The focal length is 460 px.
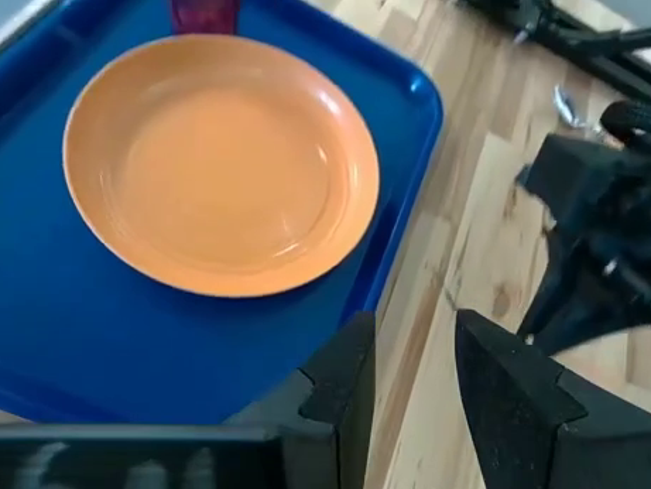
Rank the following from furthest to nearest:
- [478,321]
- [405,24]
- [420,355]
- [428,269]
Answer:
[405,24] > [428,269] > [420,355] > [478,321]

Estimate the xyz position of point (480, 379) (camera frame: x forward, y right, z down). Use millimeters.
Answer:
(83, 29, 25)

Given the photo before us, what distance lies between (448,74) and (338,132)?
0.204m

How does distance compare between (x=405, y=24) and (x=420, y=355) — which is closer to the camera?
(x=420, y=355)

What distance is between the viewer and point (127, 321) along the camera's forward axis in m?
0.357

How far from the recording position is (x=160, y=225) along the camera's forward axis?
0.379m

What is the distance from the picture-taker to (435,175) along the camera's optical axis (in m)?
0.485

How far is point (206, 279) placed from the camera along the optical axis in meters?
0.354

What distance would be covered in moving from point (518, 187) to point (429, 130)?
0.414 feet

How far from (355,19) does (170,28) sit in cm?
21.2

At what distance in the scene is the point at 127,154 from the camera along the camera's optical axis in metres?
0.398

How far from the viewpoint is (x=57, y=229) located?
37.2 centimetres

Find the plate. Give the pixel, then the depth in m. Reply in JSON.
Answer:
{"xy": [222, 164], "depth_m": 0.419}

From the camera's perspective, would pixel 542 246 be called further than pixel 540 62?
No

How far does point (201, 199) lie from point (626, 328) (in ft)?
1.082

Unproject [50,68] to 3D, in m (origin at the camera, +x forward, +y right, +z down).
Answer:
(0.421, -0.234, -0.150)

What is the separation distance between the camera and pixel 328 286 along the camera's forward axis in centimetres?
40.4

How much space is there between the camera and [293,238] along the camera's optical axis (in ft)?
1.330
